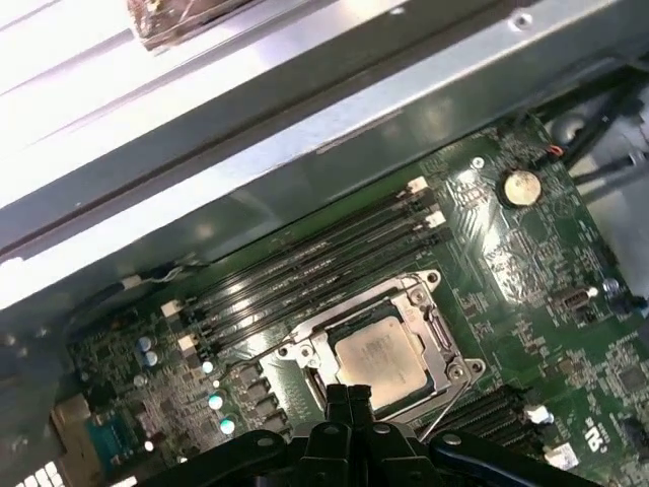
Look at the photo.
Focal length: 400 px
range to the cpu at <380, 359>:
22 centimeters
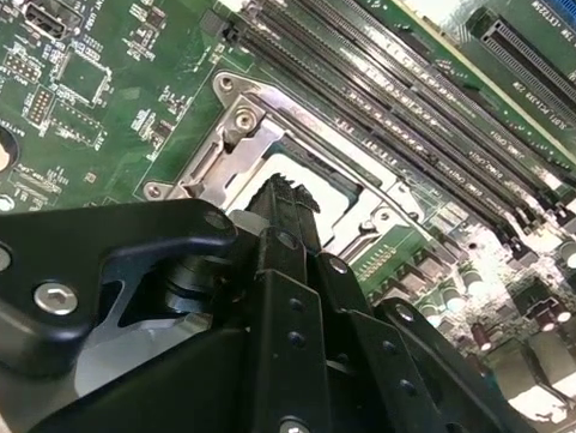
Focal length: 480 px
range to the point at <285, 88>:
17 centimeters
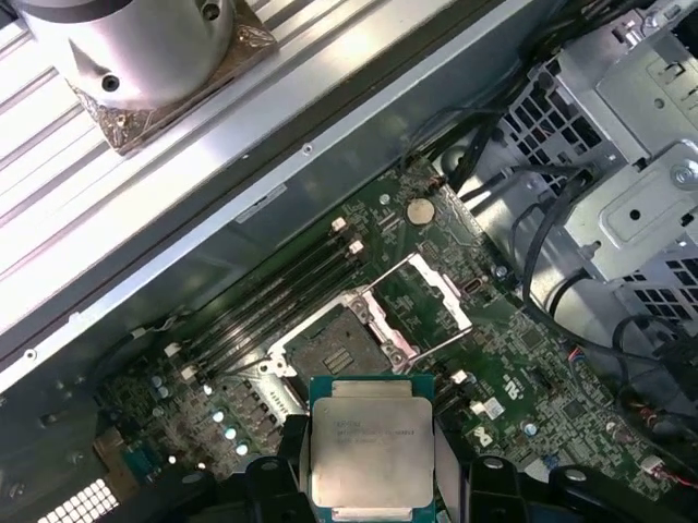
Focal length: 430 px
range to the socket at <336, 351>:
31 centimeters
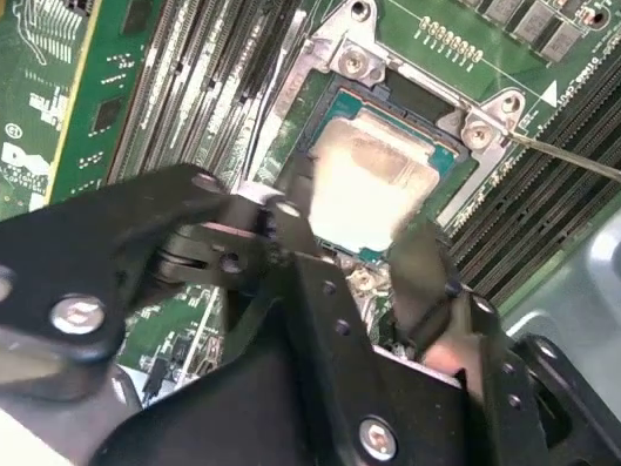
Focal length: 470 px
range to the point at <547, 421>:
10 centimeters
